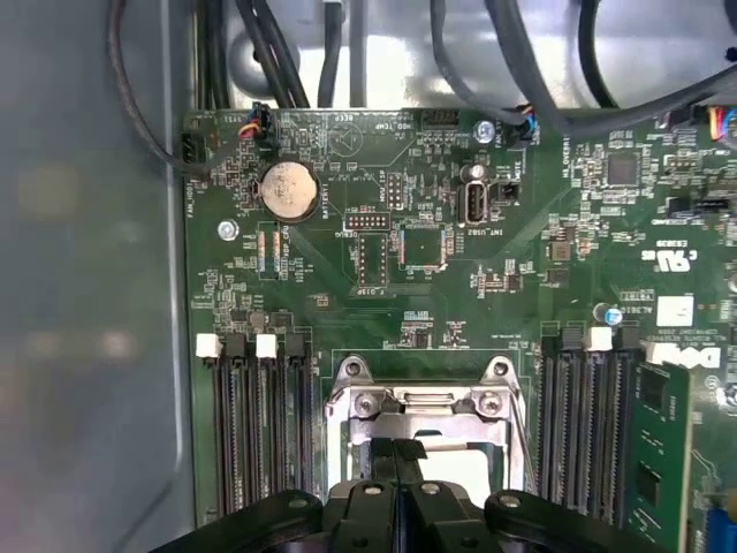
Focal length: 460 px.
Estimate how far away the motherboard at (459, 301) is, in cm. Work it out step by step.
Physical size ≈ 13.4 cm
Endpoints: (456, 471), (463, 110)
Size in pixels = √((463 - 456)² + (471 - 110)²) = 361 px
Depth = focal length × physical size / size in pixels = 460 × 13.4 / 361 = 17.1 cm
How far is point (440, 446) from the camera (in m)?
0.170
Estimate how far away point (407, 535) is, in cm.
11.2
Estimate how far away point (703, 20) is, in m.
0.178
